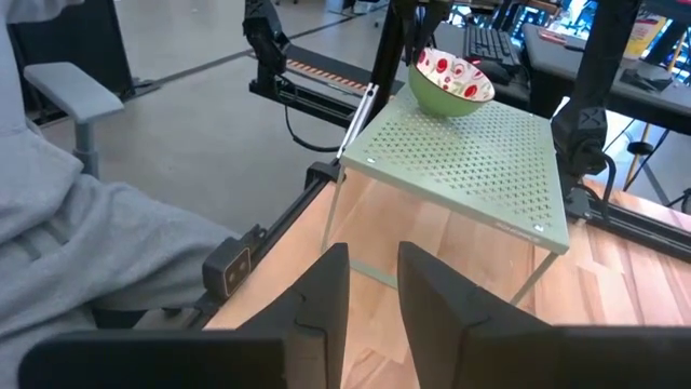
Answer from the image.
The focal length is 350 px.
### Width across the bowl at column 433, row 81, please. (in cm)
To fit around the bowl at column 433, row 81, the fingers should spread 10 centimeters.

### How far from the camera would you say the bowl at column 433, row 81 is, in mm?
Measured from the camera, the bowl at column 433, row 81 is 483 millimeters away.

